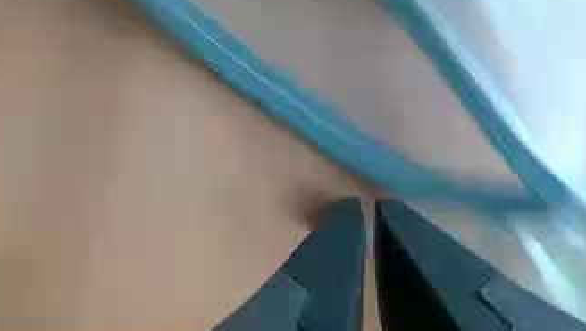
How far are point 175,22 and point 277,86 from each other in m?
0.043

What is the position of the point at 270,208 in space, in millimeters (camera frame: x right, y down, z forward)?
(-7, 14, 195)

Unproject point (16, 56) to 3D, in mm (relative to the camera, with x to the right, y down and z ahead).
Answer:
(-87, -35, 184)

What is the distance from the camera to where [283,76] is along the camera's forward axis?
214mm

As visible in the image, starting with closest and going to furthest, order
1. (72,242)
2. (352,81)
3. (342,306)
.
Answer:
(342,306) < (72,242) < (352,81)

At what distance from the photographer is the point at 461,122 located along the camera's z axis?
0.236 metres

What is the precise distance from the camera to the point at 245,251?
188mm

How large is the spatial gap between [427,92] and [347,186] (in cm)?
5.9

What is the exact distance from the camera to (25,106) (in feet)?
0.591

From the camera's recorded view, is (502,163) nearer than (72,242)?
No

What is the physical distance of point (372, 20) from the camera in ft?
0.782

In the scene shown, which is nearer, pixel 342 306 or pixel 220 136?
pixel 342 306

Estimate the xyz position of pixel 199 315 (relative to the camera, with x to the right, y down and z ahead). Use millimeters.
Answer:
(-27, 44, 176)

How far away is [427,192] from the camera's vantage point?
0.217 m

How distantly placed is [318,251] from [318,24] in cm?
16.3

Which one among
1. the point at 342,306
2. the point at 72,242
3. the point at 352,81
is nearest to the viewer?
the point at 342,306

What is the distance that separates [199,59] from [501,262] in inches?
5.29

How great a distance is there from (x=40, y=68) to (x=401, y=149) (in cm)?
12.9

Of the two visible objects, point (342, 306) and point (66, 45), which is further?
point (66, 45)

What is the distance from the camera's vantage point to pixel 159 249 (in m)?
0.179

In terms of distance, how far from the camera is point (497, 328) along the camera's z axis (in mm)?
61

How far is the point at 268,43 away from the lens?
21.7 centimetres
